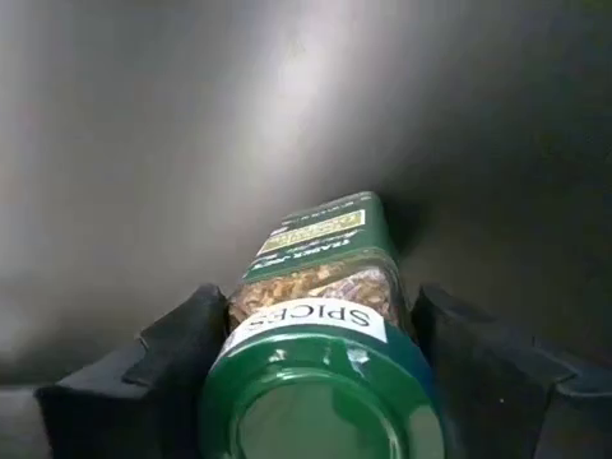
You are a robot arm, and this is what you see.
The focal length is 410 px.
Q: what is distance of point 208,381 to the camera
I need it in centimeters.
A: Somewhere near 7.6 cm.
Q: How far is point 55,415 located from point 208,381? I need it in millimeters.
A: Around 43 mm, point to point.
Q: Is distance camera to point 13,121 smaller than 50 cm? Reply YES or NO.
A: YES
